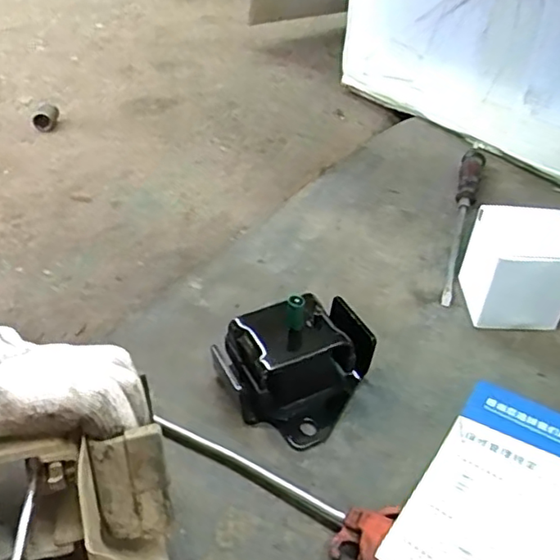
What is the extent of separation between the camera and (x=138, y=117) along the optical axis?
847 millimetres

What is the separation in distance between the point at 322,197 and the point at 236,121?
270 mm

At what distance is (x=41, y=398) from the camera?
0.282m

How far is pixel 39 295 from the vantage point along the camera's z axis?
0.538m

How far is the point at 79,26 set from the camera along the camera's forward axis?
3.814 ft

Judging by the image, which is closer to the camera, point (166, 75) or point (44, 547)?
point (44, 547)

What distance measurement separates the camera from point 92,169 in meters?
0.712

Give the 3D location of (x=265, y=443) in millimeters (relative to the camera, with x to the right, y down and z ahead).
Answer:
(-10, 112, 410)

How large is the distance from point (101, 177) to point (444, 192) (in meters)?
0.392

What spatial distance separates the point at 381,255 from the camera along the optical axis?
1.857 ft

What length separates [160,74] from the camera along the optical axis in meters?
0.973

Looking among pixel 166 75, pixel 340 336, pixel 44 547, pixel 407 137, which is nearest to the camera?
pixel 44 547

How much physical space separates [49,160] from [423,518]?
1.986ft

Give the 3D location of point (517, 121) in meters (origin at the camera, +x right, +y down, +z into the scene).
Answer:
(0.274, -0.182, 0.689)

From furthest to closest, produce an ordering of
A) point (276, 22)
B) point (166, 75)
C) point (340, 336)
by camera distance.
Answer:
point (276, 22) → point (166, 75) → point (340, 336)

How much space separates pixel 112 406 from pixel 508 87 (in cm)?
58.6

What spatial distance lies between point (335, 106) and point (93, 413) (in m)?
0.711

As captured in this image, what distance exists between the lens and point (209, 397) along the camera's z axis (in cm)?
43.7

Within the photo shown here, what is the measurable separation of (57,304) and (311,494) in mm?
289

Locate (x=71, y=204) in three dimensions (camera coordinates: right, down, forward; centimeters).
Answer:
(-22.9, -8.3, 65.6)

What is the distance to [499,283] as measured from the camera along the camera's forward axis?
0.466 m

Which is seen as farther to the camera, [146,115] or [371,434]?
[146,115]
